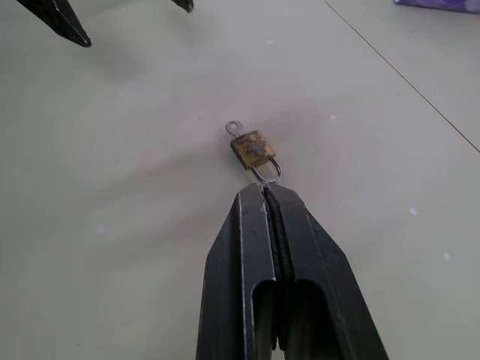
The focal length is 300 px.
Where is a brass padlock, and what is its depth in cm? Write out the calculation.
Pixel: (252, 149)
Edges: (239, 160), (267, 142)
Span in the image = √((267 - 239)² + (160 - 142)²) = 33 px
Real span ≈ 2.4 cm
Distance from the camera = focal length · real span / span in the image = 300 · 2.4 / 33 = 21.8 cm
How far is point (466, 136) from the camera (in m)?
0.262
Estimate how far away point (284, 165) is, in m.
0.220
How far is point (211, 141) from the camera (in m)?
0.222
